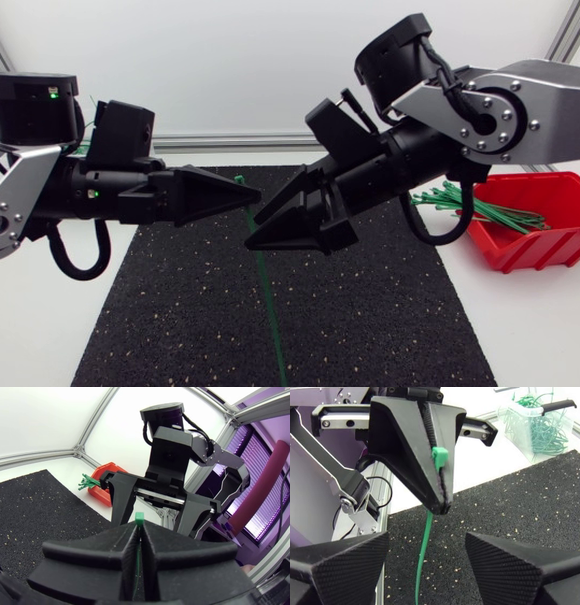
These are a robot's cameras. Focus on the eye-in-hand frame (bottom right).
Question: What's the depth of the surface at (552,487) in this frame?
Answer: 35.5 cm

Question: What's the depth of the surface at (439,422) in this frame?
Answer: 10.6 cm

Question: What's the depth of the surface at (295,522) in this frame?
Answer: 113.5 cm

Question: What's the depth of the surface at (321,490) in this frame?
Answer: 156.7 cm

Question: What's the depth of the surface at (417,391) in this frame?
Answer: 12.4 cm

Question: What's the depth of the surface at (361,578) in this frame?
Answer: 7.4 cm

